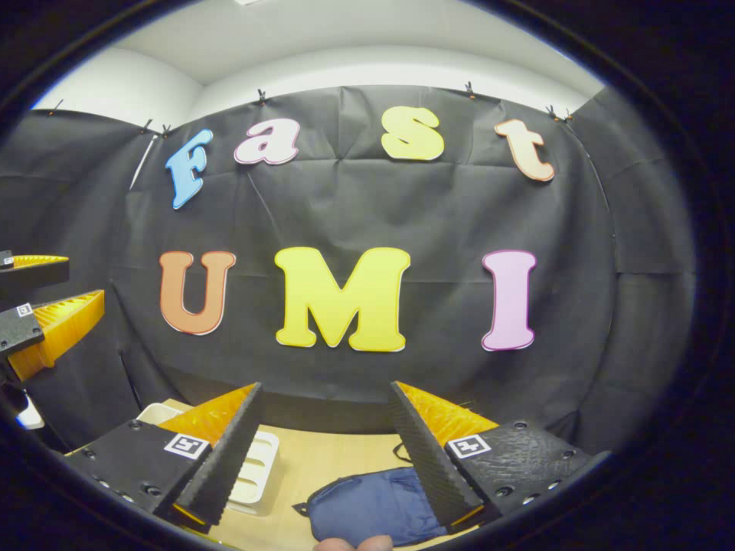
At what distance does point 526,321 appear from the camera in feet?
2.087

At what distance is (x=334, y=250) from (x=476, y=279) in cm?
40.6

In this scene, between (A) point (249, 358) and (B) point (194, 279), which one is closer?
(A) point (249, 358)

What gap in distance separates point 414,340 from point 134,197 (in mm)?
1548

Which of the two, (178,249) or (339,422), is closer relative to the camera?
(339,422)

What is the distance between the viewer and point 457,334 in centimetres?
64.8

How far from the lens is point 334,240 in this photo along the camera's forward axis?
2.277 feet

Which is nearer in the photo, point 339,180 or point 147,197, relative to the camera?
point 339,180

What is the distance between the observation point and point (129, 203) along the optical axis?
862 mm

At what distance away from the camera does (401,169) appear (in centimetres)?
69.6

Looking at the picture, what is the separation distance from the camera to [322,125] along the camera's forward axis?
74.2 cm

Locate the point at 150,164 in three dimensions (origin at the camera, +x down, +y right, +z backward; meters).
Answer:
(-0.769, -1.137, -0.876)

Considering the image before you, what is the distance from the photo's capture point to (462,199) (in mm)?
678

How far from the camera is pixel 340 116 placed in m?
0.734

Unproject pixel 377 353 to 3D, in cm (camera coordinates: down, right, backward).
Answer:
(23.8, 3.4, -65.6)

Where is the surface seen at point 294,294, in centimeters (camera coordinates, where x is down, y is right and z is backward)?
(5.8, -20.6, -69.3)

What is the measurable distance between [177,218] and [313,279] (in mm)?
698

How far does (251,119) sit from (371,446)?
146.9 centimetres

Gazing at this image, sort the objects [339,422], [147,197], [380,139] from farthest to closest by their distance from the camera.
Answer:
[147,197] > [380,139] > [339,422]

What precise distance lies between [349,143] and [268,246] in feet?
1.521

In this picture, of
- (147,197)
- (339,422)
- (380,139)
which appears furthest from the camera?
(147,197)

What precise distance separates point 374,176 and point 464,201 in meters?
0.275

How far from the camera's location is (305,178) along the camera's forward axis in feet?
2.367
